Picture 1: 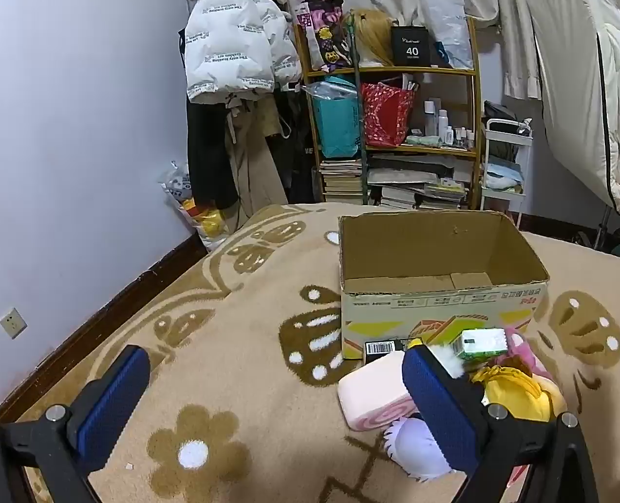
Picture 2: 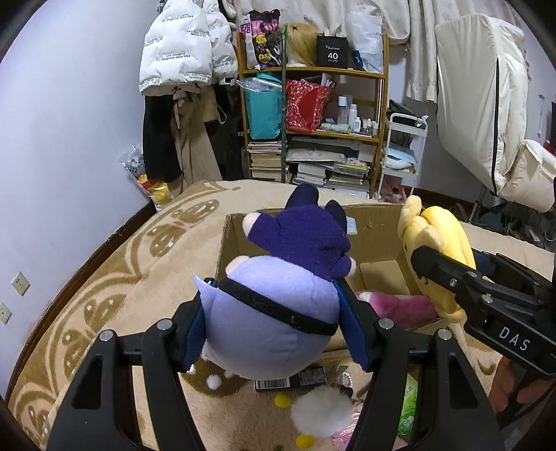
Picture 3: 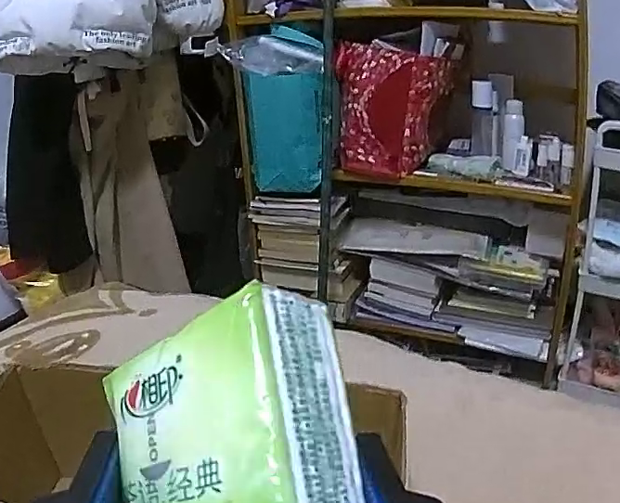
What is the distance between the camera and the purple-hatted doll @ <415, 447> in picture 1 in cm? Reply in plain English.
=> From the lens, the purple-hatted doll @ <415, 447> in picture 1 is about 20.7 cm away.
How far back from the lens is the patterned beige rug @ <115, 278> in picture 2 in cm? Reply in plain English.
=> The patterned beige rug @ <115, 278> in picture 2 sits 30.5 cm from the camera.
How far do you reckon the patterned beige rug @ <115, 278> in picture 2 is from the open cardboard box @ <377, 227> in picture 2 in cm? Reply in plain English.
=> Going straight from the patterned beige rug @ <115, 278> in picture 2 to the open cardboard box @ <377, 227> in picture 2 covers 43.6 cm.
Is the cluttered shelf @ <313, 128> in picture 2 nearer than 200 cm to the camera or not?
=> yes
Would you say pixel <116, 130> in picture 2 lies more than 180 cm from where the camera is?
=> no
